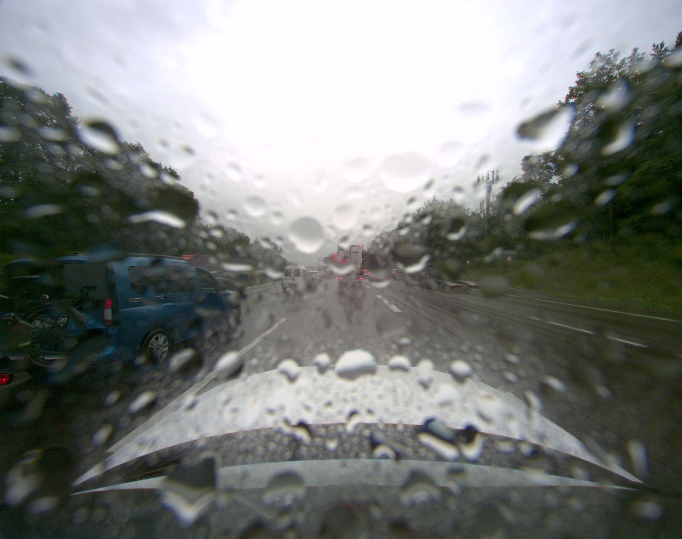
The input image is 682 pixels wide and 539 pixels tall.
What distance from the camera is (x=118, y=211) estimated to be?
1853 inches

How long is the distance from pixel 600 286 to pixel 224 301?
18332 mm

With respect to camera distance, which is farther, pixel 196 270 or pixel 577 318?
pixel 577 318

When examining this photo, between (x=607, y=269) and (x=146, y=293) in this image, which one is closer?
(x=146, y=293)

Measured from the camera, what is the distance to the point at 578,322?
23.1 feet

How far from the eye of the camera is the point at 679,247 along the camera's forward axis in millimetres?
14111

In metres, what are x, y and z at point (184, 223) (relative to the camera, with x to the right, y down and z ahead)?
(-45.95, -12.66, 72.82)

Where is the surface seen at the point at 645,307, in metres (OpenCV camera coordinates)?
(11.61, 1.51, 9.91)

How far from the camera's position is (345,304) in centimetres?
2519

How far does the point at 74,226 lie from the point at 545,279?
66140mm

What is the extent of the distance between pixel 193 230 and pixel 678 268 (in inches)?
3587

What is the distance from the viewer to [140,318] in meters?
3.69

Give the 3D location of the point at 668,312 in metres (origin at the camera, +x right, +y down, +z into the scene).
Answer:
(11.06, 1.50, 8.75)

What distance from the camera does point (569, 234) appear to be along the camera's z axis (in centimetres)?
2646

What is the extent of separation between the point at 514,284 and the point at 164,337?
23.2 m

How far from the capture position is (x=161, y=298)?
417cm

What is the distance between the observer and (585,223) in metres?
22.8

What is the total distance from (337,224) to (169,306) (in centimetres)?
2142

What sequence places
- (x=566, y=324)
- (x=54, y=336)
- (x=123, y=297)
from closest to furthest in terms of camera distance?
(x=54, y=336), (x=123, y=297), (x=566, y=324)

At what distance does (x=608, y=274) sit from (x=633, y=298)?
4290 mm

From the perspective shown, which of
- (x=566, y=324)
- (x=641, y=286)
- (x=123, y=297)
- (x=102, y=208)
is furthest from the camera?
(x=102, y=208)

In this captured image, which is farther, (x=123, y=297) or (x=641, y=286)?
(x=641, y=286)

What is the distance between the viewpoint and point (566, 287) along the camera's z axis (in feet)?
50.7
